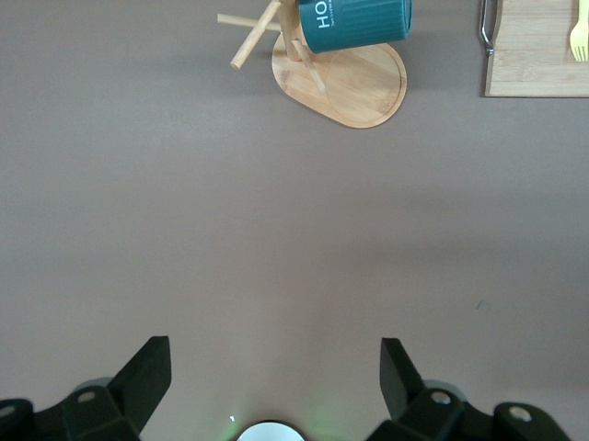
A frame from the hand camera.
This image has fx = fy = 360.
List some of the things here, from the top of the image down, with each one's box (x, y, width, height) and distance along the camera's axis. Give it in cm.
wooden cutting board: [486, 0, 103, 97]; 54.3 cm
teal mug: [299, 0, 113, 53]; 34.2 cm
wooden mug rack: [217, 0, 190, 129]; 56.5 cm

